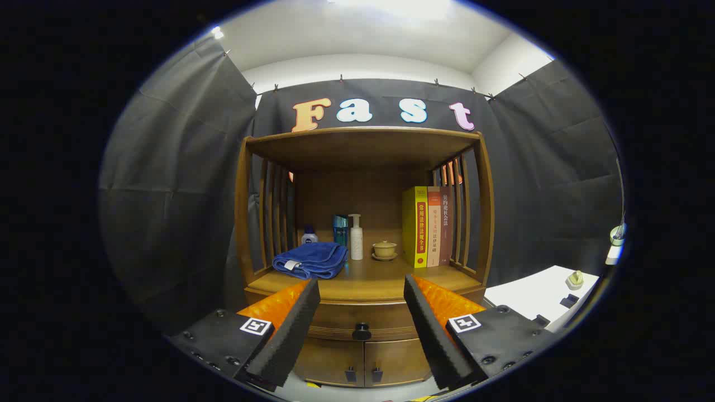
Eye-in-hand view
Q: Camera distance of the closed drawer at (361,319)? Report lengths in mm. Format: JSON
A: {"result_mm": 307}
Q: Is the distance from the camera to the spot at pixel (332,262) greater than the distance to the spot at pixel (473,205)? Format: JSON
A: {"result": false}
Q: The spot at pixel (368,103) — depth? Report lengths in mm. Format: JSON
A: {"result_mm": 1024}
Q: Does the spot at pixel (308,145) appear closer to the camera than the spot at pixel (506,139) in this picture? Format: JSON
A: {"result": true}
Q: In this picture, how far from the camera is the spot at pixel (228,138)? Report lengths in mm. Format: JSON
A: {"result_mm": 846}
